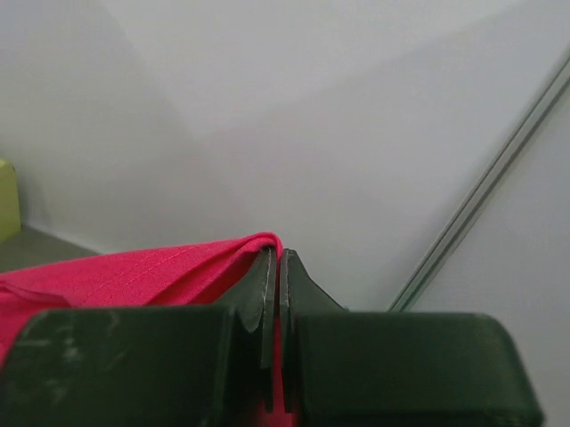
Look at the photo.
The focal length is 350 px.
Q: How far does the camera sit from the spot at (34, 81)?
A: 71.3 cm
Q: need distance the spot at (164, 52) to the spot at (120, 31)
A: 8.8 cm
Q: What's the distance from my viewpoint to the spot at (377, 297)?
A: 83.5 cm
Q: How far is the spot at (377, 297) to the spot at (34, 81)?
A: 88.7 cm
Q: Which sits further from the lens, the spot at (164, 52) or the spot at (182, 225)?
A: the spot at (182, 225)
